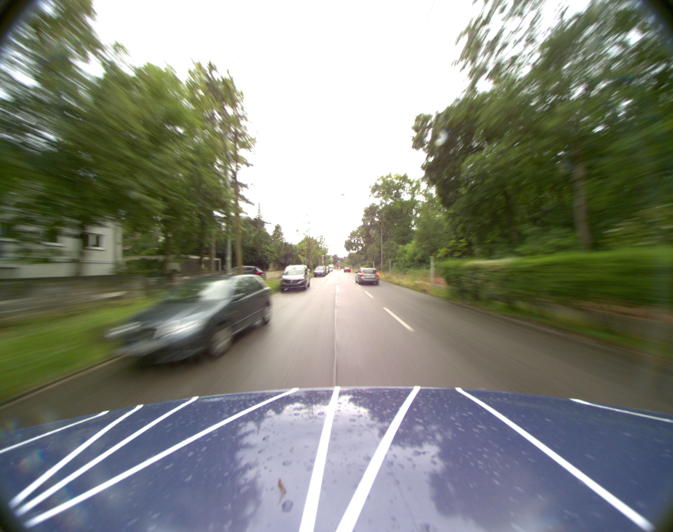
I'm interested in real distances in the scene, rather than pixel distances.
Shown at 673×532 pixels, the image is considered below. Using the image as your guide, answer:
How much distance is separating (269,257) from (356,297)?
17.5 metres

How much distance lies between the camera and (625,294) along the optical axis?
4.09 m

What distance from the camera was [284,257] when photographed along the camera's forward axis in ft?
116

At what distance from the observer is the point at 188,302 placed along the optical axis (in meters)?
5.72

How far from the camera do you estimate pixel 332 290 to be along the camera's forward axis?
16.3 meters

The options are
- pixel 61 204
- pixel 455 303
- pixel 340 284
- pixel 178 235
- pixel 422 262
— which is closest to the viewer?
pixel 61 204

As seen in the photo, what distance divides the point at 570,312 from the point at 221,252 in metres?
27.0

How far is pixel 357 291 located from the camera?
15619mm

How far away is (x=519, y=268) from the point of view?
6.43m

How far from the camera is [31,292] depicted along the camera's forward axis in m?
6.46

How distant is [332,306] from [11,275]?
62.9ft

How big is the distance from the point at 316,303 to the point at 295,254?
25530mm

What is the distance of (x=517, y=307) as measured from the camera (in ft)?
26.1

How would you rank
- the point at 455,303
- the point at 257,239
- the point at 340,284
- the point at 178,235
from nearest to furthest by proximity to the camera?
the point at 455,303
the point at 178,235
the point at 340,284
the point at 257,239

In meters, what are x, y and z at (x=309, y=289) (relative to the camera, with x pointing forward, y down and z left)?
(17.63, 1.55, 2.09)

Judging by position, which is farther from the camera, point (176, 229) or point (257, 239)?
point (257, 239)

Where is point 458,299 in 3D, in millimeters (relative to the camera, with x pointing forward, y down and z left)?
(10612, 1405, -5427)

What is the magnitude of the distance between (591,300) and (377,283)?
13.7 m

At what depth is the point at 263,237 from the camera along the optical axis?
28.2m

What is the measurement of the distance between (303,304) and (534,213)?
90.6 feet

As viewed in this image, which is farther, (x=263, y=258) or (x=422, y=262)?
(x=422, y=262)

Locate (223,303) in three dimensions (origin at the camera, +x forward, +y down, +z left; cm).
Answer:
(529, 78, 255)

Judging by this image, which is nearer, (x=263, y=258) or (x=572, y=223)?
(x=572, y=223)
